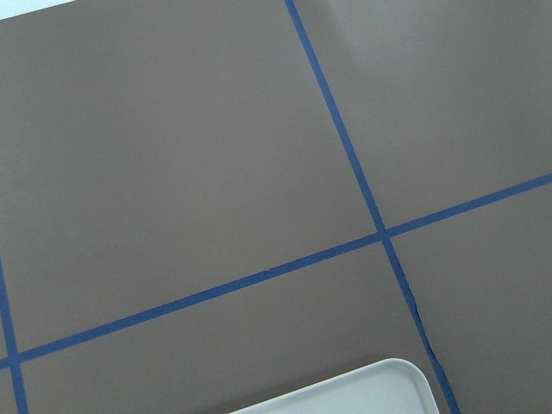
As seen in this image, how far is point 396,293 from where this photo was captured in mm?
425

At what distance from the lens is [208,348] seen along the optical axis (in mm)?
407

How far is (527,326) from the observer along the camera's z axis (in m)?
0.420

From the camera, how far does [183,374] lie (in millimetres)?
400

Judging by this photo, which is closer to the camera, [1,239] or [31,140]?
[1,239]

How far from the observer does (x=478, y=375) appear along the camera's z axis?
407 mm

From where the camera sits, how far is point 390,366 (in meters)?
0.401

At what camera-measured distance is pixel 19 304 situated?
0.412 m

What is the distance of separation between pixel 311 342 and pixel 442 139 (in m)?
0.276

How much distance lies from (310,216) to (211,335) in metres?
0.162

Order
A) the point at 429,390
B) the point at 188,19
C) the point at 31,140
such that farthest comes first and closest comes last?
1. the point at 188,19
2. the point at 31,140
3. the point at 429,390

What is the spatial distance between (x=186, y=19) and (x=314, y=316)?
0.389 metres

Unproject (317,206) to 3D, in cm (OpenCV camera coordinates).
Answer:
(4.6, -0.3, 44.5)

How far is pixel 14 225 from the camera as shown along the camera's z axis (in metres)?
0.431

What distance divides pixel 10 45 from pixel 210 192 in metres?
0.311

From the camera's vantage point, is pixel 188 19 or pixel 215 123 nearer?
pixel 215 123

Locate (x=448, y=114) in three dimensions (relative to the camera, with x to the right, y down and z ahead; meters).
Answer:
(0.205, -0.113, 0.477)

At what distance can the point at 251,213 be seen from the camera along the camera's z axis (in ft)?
1.449

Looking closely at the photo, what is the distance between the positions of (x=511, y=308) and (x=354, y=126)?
0.853 ft

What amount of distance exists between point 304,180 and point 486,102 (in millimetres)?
243

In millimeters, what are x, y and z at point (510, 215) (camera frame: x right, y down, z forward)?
(262, 6, 449)

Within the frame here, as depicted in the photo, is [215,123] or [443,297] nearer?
[443,297]

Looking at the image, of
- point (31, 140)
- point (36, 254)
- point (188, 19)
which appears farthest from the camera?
point (188, 19)
